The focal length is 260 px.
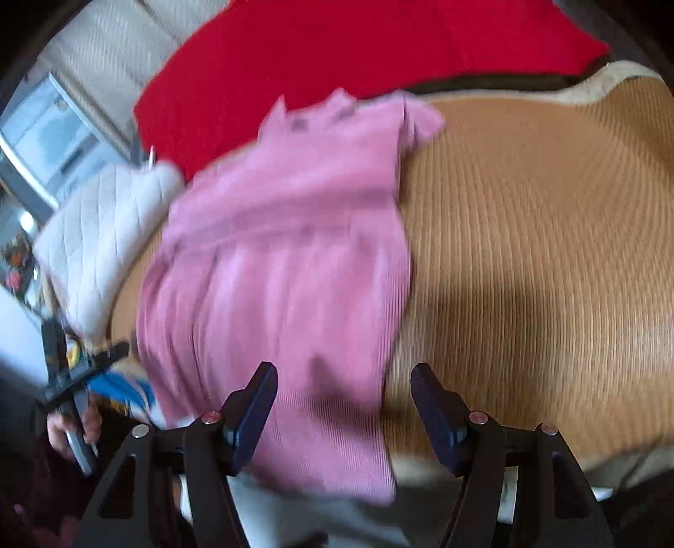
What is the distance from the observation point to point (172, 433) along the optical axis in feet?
0.205

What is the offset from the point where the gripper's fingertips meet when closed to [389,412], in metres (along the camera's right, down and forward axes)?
(0.025, 0.027, 0.001)

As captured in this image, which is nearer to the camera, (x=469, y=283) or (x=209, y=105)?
(x=469, y=283)

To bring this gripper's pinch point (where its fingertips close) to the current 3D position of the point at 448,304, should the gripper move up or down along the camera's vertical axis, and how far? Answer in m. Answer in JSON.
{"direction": "up", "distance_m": 0.032}

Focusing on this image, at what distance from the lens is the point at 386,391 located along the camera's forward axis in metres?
0.135

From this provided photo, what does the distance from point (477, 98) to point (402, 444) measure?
0.421 m

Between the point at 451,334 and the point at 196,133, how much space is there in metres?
0.797

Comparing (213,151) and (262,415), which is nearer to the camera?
(262,415)

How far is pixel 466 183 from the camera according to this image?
0.560ft

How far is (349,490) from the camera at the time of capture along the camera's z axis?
0.395ft

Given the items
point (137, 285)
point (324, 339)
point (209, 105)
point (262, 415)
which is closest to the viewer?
point (262, 415)

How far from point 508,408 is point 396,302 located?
0.087 m

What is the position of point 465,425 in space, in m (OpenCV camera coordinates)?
(0.038, 0.039, 0.065)

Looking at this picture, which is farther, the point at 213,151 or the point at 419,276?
the point at 213,151

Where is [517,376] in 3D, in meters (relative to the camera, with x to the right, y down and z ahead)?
(0.089, 0.041, 0.104)

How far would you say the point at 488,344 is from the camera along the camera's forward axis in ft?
0.390

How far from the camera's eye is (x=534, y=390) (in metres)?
0.097

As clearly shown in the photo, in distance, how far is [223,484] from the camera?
44mm

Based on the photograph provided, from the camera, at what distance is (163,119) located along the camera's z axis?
0.572m

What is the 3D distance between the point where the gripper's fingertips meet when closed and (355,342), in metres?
0.021

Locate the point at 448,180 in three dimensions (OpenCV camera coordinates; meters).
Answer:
(0.086, -0.093, 0.180)

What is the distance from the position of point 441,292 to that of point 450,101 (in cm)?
32.1

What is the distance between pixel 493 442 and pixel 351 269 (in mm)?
132

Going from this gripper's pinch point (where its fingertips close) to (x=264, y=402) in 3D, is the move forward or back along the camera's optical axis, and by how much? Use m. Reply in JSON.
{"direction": "back", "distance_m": 0.041}

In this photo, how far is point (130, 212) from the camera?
494 mm

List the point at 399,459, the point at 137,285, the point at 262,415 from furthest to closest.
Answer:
the point at 137,285
the point at 399,459
the point at 262,415

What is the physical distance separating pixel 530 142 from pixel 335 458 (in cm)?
30.4
